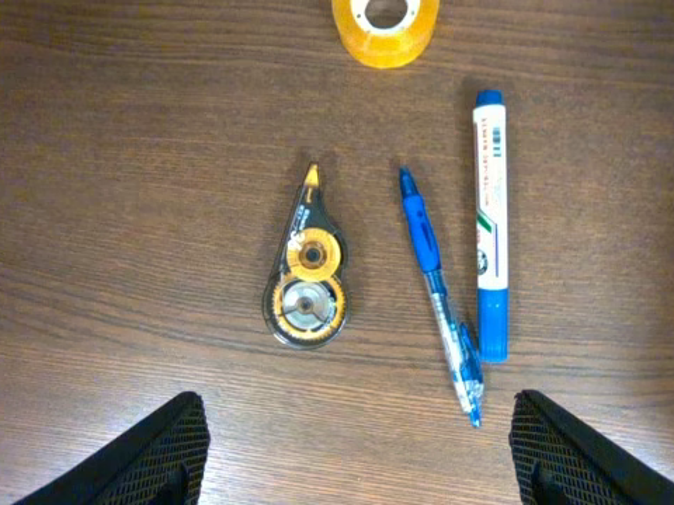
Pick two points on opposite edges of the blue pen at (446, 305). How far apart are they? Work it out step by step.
Real size ≈ 14.1 cm
Edge pixels: (406, 167), (480, 419)
Size in pixels = √((480 − 406)² + (419 − 167)²) = 263 px
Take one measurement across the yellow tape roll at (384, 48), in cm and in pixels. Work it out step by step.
Real size ≈ 4.7 cm
Edge pixels: (340, 34), (431, 34)
Size in pixels = 431 − 340 = 91 px
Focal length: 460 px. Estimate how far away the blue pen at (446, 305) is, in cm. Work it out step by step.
Depth = focal length × real size / size in pixels = 460 × 14.1 / 263 = 24.7 cm
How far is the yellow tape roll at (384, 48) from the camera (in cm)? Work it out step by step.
Depth = focal length × real size / size in pixels = 460 × 4.7 / 91 = 23.8 cm
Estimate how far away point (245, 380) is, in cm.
26.6
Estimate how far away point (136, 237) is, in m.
0.268
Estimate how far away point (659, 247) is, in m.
0.239
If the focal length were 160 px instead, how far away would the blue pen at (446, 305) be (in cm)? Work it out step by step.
Depth = focal length × real size / size in pixels = 160 × 14.1 / 263 = 8.6 cm
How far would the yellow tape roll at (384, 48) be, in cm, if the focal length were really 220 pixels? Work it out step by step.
Depth = focal length × real size / size in pixels = 220 × 4.7 / 91 = 11.4 cm
